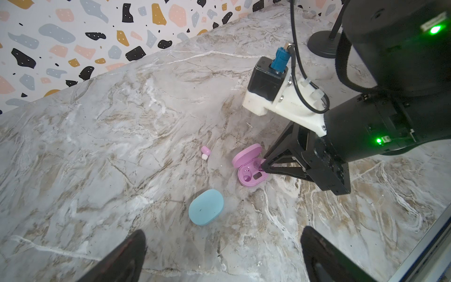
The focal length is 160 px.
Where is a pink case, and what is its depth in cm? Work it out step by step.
Location: (246, 161)
Opposite edges: (244, 149), (258, 183)
Span in pixels = √((258 - 244)² + (183 - 149)²) = 37 px
Actual span ≈ 6.0 cm
Depth = focal length × actual span / span in pixels = 160 × 6.0 / 37 = 25.9 cm
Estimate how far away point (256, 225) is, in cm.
25.5
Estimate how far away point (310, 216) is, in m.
0.258
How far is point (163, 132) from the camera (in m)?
0.355
